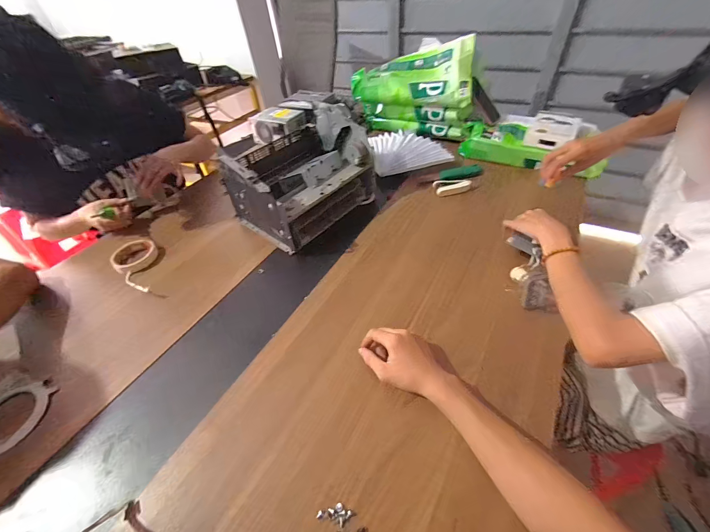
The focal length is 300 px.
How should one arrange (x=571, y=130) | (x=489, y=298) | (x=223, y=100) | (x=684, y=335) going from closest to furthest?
(x=684, y=335)
(x=489, y=298)
(x=571, y=130)
(x=223, y=100)

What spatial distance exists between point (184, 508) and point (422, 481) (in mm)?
293

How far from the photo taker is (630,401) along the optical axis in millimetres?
553

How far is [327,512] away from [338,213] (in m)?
0.566

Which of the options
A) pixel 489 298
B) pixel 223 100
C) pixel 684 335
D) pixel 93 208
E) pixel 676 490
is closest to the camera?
pixel 684 335

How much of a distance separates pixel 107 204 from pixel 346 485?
2.766 feet

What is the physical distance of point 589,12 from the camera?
5.721 ft

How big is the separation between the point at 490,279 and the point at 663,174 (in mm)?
446

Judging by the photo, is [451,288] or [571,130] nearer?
[451,288]

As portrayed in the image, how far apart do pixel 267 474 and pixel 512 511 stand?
294 millimetres

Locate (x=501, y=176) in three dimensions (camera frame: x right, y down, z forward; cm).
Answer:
(40.6, -24.9, 83.8)

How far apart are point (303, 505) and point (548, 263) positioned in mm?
490

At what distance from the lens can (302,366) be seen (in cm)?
49.8

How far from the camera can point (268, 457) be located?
405 mm

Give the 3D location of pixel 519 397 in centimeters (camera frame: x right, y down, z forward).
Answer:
(23.4, 18.7, 42.9)

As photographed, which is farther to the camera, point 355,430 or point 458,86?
point 458,86

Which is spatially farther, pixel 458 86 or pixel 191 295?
pixel 458 86

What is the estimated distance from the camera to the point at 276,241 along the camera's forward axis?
26.78 inches

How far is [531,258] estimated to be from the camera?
585 mm

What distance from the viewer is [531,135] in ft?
2.725

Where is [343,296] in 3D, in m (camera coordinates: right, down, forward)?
(-0.021, 0.058, 0.581)

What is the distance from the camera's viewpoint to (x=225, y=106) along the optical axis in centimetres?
191.4

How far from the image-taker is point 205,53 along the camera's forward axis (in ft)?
6.998
